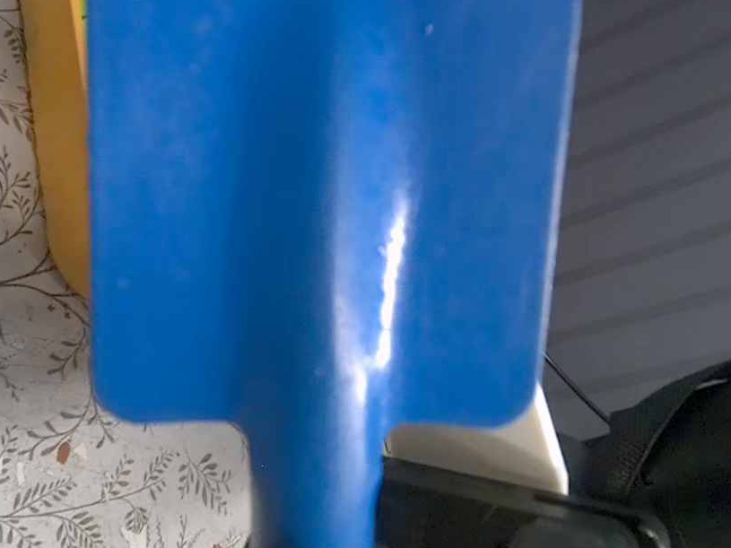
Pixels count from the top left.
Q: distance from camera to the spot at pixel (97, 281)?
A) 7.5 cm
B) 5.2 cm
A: A
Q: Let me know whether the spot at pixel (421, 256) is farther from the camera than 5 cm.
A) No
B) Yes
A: B
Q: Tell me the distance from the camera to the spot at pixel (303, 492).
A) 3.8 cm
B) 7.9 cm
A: B
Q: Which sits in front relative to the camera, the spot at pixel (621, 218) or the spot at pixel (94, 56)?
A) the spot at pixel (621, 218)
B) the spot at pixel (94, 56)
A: B
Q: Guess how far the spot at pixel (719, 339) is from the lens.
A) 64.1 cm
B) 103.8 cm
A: A
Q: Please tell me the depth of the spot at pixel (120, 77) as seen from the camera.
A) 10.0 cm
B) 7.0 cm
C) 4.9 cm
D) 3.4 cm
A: B
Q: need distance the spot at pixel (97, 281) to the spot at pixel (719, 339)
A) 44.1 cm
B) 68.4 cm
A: B
